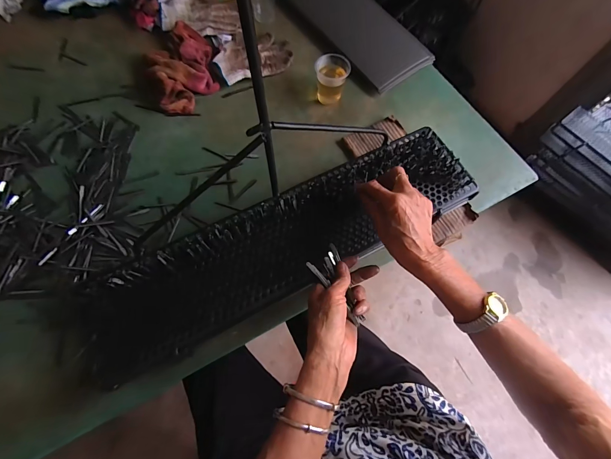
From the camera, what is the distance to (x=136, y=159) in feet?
1.795

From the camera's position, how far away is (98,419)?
0.410 m

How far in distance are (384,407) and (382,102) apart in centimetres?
56.4

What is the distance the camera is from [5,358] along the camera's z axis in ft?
1.411

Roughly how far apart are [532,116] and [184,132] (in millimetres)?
1447

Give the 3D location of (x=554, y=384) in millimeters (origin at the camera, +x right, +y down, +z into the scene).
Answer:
(262, 163, 312)

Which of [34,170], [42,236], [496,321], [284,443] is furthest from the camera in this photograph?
[34,170]

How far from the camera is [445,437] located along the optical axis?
1.267ft

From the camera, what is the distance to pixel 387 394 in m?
0.443

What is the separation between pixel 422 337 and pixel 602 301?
746 millimetres

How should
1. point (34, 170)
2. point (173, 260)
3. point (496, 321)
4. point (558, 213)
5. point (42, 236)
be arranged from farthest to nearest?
point (558, 213) → point (34, 170) → point (42, 236) → point (173, 260) → point (496, 321)

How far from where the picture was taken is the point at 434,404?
431mm

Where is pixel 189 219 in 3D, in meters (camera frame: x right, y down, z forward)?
(-0.200, -0.018, 0.513)

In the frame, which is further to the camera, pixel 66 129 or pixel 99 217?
pixel 66 129

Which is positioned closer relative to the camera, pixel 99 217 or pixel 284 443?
pixel 284 443

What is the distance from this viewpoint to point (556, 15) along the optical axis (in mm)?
1041

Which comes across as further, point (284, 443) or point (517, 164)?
point (517, 164)

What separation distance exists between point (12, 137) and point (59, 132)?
0.070m

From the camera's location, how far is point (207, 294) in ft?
1.330

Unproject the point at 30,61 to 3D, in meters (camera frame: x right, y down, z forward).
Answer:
(-0.564, -0.344, 0.608)

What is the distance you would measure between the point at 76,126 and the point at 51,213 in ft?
0.594

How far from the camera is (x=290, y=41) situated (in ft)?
2.200

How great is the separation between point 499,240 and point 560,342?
0.415 metres
